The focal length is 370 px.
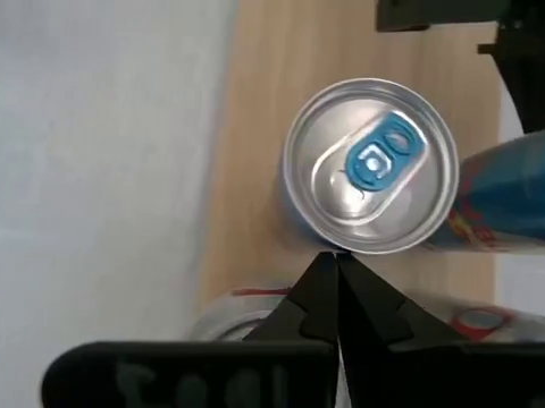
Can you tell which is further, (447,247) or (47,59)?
(47,59)

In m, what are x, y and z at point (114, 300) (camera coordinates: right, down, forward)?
(-0.109, 0.067, 0.261)

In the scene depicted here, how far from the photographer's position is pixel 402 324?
6.2 centimetres

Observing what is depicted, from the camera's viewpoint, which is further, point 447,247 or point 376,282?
point 447,247

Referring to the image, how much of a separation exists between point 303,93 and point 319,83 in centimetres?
1.3

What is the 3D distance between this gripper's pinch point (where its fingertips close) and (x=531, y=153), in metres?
0.089

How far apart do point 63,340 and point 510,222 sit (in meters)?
0.275

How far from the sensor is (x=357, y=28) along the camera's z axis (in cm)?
25.4

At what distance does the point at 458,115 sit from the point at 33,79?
311 mm

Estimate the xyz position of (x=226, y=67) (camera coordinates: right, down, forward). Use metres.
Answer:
(-0.035, -0.107, 0.291)

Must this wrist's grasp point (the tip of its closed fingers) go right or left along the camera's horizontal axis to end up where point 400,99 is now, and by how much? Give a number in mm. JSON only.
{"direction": "right", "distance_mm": 22}

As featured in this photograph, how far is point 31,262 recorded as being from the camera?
0.860ft

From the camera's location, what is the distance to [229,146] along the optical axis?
0.241 meters

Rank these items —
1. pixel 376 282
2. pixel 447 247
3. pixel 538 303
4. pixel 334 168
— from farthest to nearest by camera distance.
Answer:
pixel 538 303, pixel 447 247, pixel 334 168, pixel 376 282

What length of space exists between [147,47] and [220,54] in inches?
2.23

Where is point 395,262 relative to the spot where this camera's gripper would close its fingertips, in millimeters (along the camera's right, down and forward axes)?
(63, 19, 127)

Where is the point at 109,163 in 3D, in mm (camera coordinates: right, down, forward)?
(-119, -29, 276)

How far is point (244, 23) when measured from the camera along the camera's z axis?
0.826ft

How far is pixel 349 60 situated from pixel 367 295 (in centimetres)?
21.6

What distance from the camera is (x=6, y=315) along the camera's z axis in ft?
0.836

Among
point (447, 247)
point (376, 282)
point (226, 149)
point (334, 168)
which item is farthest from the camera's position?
point (226, 149)

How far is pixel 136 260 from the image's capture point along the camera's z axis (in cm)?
26.7

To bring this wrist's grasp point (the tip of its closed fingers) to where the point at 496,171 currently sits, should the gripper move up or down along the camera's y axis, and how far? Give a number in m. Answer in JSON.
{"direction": "up", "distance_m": 0.033}

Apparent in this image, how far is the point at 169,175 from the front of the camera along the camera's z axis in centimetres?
27.7

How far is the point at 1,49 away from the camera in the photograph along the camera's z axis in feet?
0.932

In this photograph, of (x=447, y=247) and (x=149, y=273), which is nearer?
(x=447, y=247)

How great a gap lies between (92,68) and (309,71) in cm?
16.6
